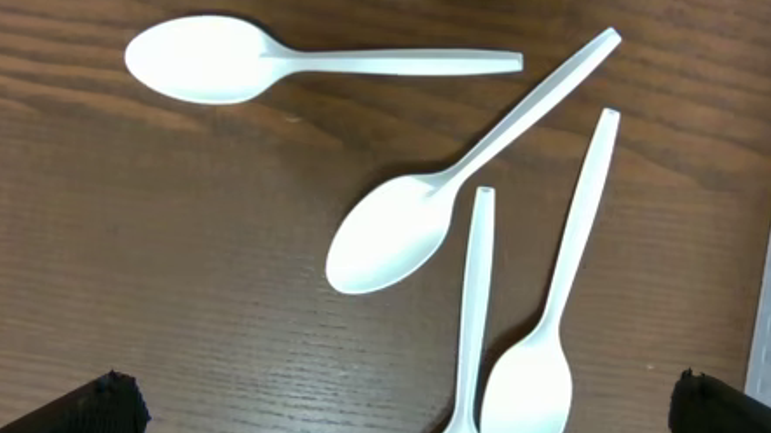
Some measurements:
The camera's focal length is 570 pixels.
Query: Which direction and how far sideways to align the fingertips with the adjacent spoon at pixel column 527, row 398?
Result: My estimate is 0.055 metres right.
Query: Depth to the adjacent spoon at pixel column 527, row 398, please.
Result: Around 0.246 metres.
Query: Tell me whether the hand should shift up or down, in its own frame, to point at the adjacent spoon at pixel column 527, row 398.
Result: Go down.
